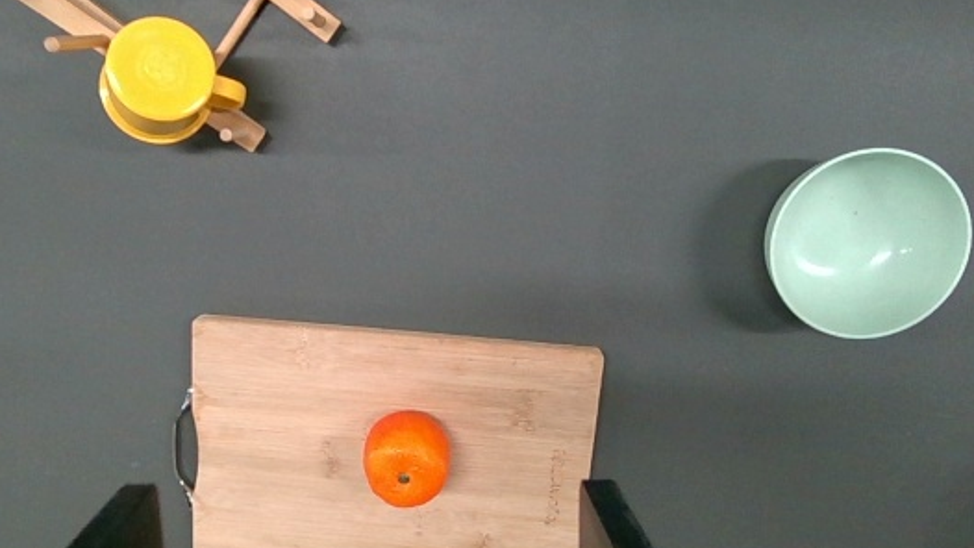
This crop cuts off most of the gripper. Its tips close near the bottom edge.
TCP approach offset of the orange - 36.1 cm
